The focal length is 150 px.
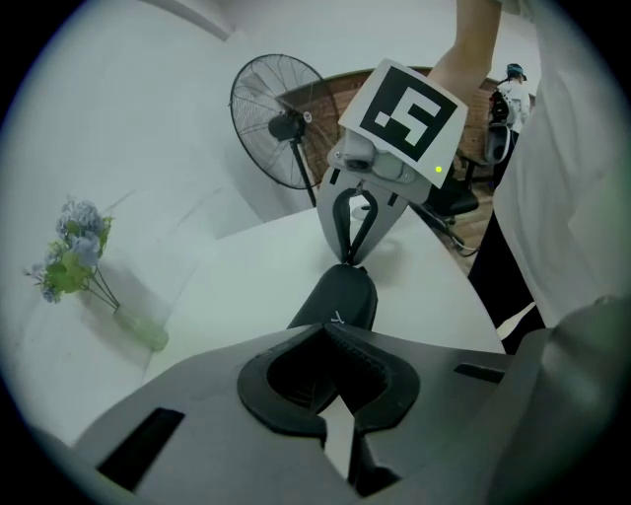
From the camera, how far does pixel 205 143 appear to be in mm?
459

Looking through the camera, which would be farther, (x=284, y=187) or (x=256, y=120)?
(x=284, y=187)

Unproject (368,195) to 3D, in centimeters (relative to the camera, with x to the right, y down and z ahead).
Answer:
(5.0, -5.7, 14.3)

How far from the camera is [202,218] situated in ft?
1.44

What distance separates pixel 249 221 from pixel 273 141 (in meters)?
0.46

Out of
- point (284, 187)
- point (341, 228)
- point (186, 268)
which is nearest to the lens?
point (341, 228)

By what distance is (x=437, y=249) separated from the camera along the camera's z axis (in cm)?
18.9

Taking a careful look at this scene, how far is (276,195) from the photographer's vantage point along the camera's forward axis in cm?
103.7

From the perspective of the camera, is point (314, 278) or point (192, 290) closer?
point (314, 278)

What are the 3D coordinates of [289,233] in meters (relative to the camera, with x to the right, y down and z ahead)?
(-0.072, -0.045, 0.351)

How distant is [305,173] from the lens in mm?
933

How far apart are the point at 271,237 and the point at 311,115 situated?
0.73 metres

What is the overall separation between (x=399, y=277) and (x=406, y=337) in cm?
7.8

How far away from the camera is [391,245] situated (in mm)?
228

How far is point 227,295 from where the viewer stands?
262 millimetres

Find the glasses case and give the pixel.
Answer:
[339,297]

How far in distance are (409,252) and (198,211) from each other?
0.61m

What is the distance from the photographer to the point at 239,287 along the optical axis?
10.56 inches
